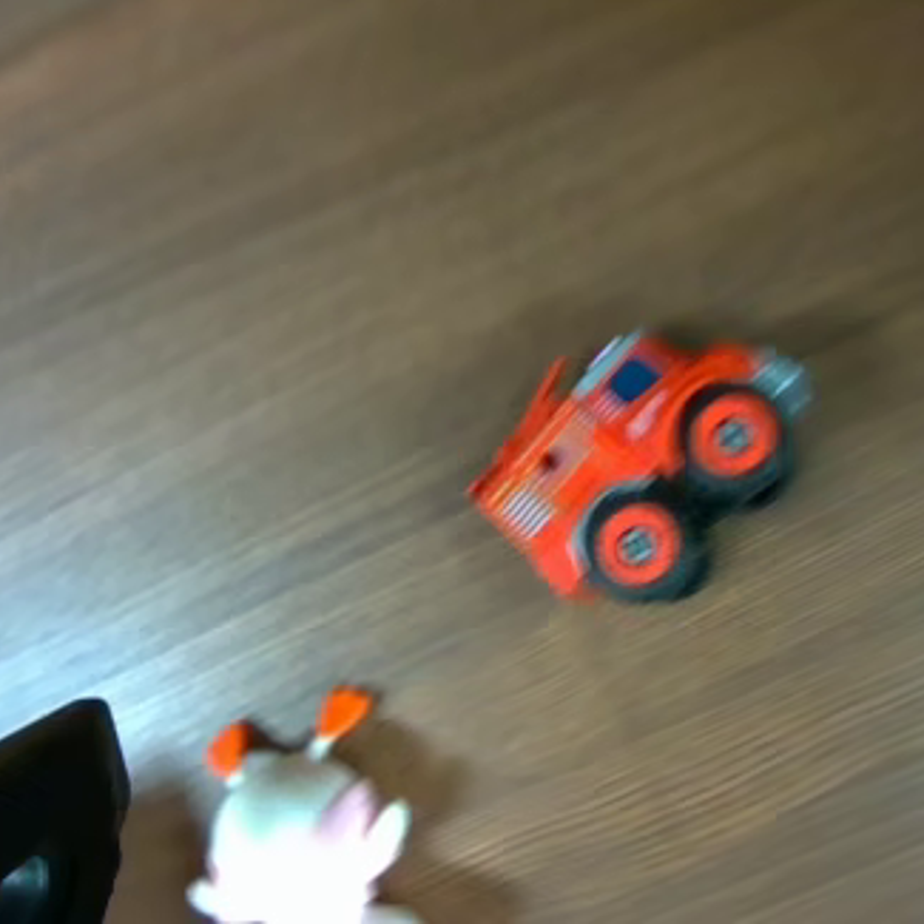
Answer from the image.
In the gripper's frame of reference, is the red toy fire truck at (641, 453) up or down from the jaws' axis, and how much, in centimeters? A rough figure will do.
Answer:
Shift 6 cm down.
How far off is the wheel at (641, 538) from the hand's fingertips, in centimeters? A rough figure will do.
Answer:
19 cm, roughly.
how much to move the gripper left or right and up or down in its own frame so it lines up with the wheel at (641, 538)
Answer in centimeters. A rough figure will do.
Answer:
Move 2 cm right and 8 cm down.
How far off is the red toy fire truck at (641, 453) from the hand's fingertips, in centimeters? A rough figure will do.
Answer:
19 cm, roughly.
